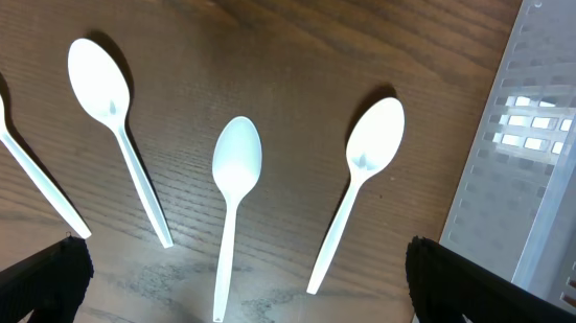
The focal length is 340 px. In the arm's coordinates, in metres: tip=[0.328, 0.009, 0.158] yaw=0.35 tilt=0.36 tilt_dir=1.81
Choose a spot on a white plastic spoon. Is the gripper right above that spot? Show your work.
White plastic spoon: at (237, 153)
Where the gripper would land: (233, 159)
Offset right in the picture ≈ 0.003 m
Offset up in the picture ≈ 0.005 m
Picture right, in the arm's axes = (cos(yaw), sin(yaw)) = (cos(0.35), sin(0.35)) = (0.939, 0.343)
Picture up, in the arm's axes = (-sin(yaw), cos(yaw)) = (-0.343, 0.939)
Move = offset right × picture right + offset up × picture up = 0.003 × (0.939, 0.343) + 0.005 × (-0.343, 0.939) = (0.001, 0.006) m
Goal = tip + move = (0.328, 0.009) + (0.001, 0.006) = (0.329, 0.015) m
Length of the move = √(0.001² + 0.006²) = 0.006 m
Lined up (within 0.02 m)? 0.006 < 0.02, so yes
